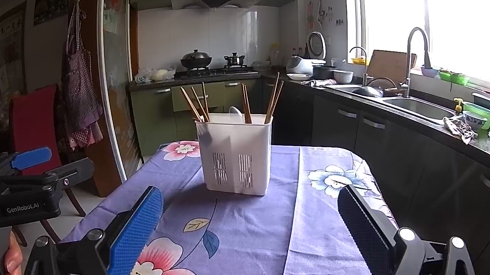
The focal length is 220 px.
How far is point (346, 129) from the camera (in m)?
1.049
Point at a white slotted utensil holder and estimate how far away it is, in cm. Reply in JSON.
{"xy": [235, 154], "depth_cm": 41.7}
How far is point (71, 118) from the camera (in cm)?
112.2
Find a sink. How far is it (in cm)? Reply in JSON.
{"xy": [418, 108], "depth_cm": 94.3}
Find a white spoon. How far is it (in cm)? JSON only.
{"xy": [235, 110], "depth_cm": 45.3}
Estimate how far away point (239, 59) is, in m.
2.250
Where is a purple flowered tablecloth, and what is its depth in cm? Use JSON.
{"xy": [249, 231], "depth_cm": 34.6}
